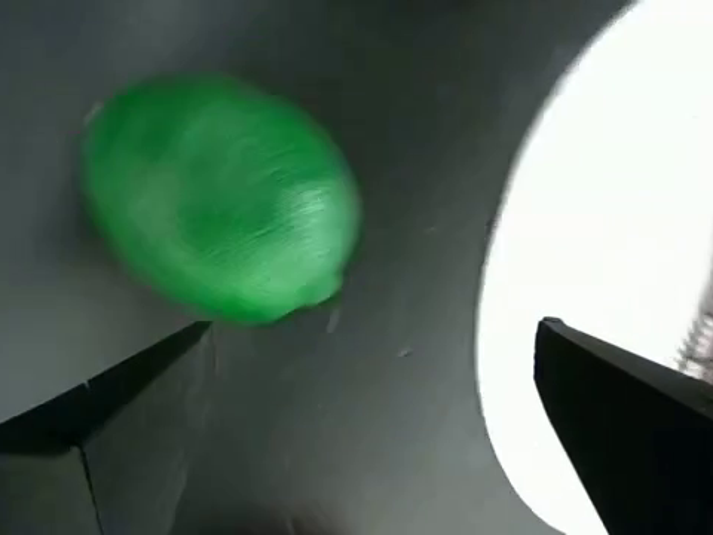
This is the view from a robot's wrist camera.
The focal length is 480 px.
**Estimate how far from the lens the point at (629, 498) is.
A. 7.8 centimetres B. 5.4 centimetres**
A

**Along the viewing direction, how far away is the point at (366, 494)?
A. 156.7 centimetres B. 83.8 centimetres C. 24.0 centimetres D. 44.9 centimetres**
C

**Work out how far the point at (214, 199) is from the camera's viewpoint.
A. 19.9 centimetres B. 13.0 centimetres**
B

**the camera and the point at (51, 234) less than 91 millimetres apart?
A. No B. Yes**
A

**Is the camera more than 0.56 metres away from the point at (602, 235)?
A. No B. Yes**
A

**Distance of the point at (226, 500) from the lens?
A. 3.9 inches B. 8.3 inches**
B

